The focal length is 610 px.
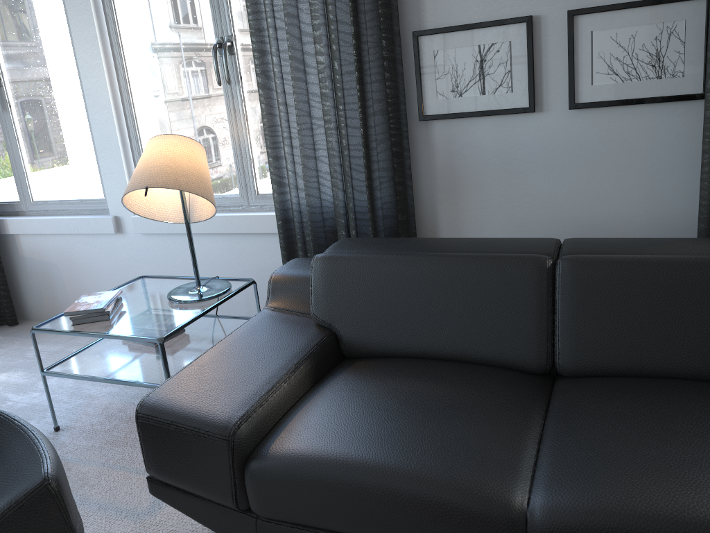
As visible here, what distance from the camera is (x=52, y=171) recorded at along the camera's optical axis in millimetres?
3242

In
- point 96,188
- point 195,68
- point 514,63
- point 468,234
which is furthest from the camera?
point 96,188

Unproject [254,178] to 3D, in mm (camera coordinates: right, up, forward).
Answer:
(-449, 283, 2754)

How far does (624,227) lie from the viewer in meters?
2.19

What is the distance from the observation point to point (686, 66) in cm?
197

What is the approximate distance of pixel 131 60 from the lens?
2.86m

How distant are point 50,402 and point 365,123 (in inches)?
60.8

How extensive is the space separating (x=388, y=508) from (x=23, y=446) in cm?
82

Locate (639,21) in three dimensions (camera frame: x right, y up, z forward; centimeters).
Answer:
(92, 71, 198)

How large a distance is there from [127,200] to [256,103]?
2.54 feet

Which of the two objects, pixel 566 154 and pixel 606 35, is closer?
pixel 606 35

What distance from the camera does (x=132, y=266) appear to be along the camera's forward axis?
313 cm

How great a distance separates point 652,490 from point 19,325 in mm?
3406

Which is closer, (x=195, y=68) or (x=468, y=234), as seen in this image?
(x=468, y=234)

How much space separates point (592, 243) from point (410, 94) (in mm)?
939

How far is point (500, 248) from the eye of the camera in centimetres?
182

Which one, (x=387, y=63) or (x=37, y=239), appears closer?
(x=387, y=63)

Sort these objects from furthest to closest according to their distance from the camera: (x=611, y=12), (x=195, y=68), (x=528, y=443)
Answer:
1. (x=195, y=68)
2. (x=611, y=12)
3. (x=528, y=443)

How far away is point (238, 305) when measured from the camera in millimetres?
2940

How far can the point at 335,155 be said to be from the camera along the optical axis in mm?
2407

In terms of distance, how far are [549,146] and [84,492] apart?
1916 mm

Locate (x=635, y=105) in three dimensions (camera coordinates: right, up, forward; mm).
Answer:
(942, 459, 2063)

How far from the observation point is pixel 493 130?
226cm
